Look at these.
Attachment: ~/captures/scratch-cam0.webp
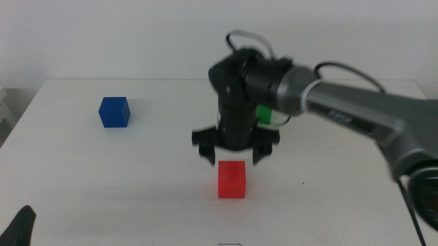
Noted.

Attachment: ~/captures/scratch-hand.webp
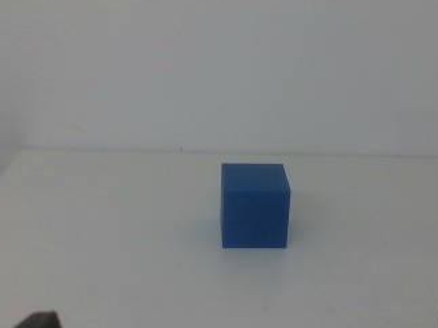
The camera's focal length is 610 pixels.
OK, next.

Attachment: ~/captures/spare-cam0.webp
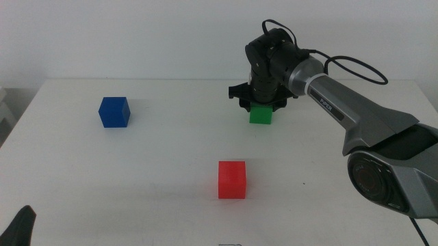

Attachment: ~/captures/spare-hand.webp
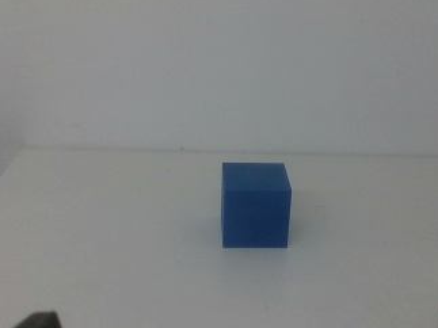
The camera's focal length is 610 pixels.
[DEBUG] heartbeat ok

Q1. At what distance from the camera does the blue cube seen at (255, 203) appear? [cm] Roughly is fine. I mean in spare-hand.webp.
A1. 47

